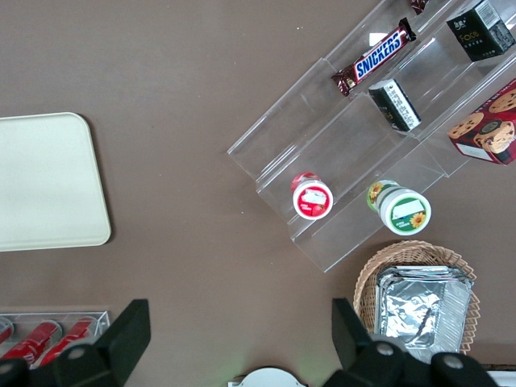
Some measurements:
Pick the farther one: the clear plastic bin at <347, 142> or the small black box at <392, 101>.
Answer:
The clear plastic bin.
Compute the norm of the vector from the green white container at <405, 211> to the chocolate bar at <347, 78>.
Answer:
22.6 cm.
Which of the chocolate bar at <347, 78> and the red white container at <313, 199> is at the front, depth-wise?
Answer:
The red white container.
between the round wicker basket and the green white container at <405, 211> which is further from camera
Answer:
The round wicker basket.
